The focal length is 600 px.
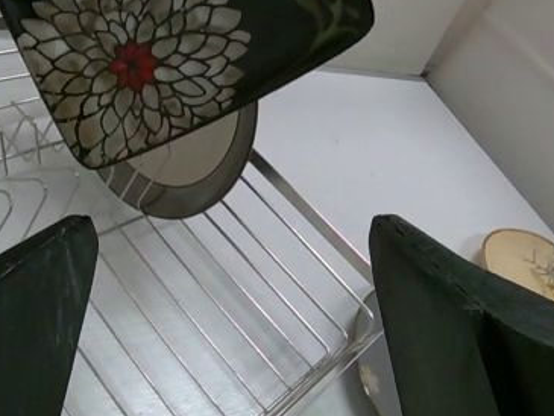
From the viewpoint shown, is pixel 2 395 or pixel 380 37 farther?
pixel 380 37

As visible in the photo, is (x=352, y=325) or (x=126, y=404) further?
(x=352, y=325)

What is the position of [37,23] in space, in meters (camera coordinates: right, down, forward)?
(-0.137, -0.105, 0.326)

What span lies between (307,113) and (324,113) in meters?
0.032

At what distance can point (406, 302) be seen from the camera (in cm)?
11.9

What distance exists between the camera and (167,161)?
0.502 m

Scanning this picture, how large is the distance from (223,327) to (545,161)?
641 mm

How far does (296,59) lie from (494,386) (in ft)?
0.889

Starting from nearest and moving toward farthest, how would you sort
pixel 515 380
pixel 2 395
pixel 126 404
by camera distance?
pixel 515 380 < pixel 2 395 < pixel 126 404

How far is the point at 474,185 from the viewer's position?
868mm

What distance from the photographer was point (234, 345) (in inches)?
19.76

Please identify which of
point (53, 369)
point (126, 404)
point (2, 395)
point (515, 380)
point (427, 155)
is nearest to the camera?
point (515, 380)

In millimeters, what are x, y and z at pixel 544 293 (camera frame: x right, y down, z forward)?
(324, 103, 742)

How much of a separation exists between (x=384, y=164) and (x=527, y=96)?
1.021 feet

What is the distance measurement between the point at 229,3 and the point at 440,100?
0.756m

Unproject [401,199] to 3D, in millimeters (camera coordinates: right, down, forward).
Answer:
(157, -12, 762)

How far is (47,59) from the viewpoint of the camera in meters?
0.329

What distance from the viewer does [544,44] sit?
91.2 cm

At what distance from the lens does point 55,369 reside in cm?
12.1

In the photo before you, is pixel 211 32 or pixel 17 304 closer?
pixel 17 304

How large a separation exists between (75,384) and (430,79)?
0.882 m

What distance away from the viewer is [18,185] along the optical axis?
51.3 cm

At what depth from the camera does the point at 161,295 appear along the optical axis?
0.502 metres
